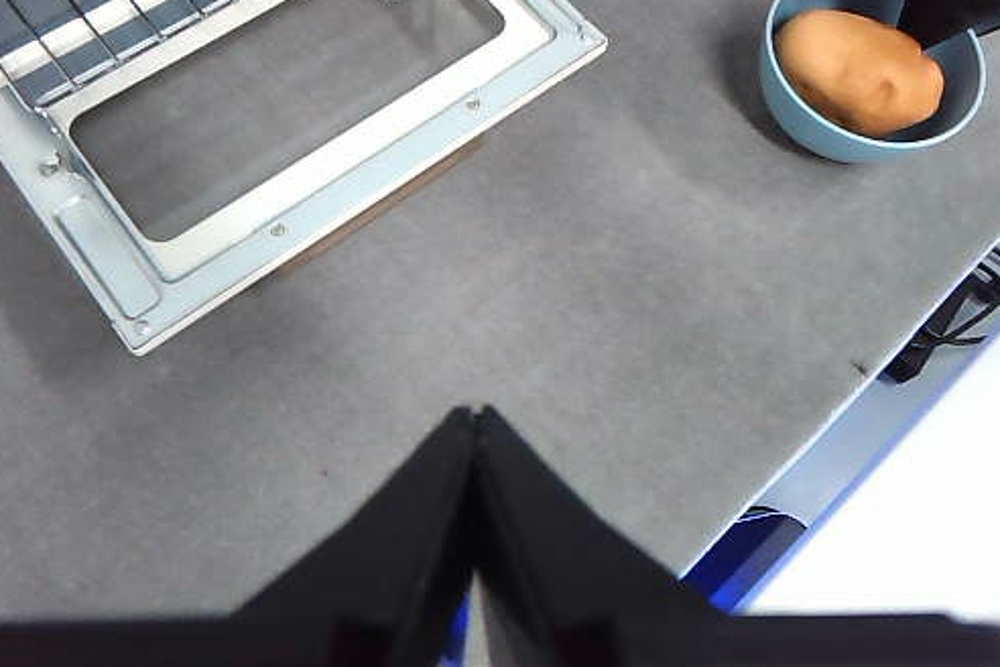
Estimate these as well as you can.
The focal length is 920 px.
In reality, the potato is 57 millimeters wide.
